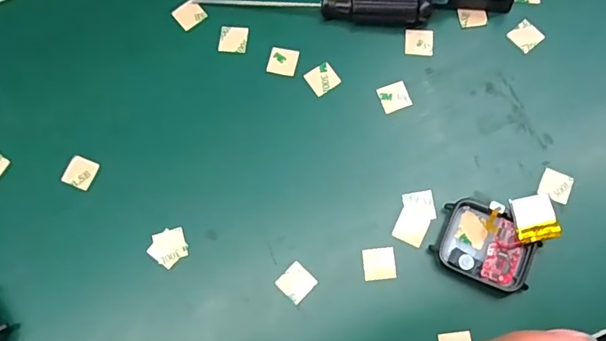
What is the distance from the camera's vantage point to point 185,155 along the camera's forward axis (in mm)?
268

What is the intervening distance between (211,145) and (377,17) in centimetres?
11.4

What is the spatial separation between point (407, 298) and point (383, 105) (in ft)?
0.334

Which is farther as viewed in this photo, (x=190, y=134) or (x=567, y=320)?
(x=190, y=134)

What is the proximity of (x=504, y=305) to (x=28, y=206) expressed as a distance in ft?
0.812

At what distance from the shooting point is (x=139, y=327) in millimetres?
247

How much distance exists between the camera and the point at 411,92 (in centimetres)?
26.3

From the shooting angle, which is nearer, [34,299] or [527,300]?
[527,300]

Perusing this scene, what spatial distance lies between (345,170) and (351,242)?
0.124 ft

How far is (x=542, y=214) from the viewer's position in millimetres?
223

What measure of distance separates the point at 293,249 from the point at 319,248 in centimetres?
1.3

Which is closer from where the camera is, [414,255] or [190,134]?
[414,255]

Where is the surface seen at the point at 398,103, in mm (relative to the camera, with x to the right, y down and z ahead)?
(52, -36, 263)

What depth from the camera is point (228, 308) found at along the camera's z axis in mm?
243

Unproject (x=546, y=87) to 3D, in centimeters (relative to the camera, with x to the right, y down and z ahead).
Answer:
(13.1, -4.5, 25.6)

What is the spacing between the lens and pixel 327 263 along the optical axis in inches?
9.56

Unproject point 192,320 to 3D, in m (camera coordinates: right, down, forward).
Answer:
(-0.054, 0.074, 0.245)

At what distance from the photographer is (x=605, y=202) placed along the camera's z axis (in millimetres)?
238

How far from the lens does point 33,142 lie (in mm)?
279

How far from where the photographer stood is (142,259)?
0.252m

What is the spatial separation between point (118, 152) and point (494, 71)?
0.207 m
